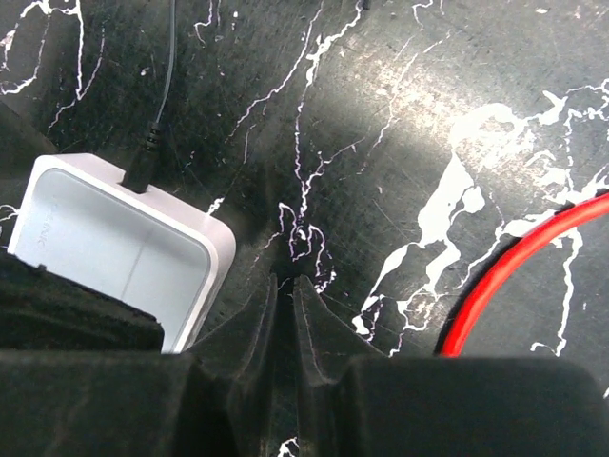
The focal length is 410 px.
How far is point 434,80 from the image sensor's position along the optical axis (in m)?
0.133

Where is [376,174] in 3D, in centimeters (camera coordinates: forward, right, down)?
(14.1, 2.4, -1.8)

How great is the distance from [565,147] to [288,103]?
90mm

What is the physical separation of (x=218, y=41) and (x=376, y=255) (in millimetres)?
91

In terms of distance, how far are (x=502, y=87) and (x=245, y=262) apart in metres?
0.104

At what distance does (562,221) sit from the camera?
0.135 metres

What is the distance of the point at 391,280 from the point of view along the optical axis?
0.148 m

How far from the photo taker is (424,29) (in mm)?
131

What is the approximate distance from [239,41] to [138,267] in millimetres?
82

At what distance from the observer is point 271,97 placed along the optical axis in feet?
0.457

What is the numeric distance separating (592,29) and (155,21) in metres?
0.138

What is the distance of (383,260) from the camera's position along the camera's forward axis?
14.7 centimetres

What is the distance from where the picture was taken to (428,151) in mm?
138

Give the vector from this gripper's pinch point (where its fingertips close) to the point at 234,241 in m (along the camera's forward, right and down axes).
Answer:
(0.002, -0.013, -0.014)

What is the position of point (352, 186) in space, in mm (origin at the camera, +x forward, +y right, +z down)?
(143, 16, -15)

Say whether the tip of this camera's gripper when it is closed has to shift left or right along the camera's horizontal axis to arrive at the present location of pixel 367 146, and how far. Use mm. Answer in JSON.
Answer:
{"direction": "right", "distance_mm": 34}

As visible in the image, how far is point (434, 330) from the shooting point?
151 mm

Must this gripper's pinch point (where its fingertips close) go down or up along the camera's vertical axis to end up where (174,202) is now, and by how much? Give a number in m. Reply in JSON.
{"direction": "up", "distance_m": 0.028}

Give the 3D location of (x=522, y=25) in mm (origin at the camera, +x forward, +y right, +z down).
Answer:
(128, 67, -62)

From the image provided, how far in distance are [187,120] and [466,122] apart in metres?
0.094

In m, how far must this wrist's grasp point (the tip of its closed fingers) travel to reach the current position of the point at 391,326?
0.048

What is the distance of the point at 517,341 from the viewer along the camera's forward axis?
0.487 feet
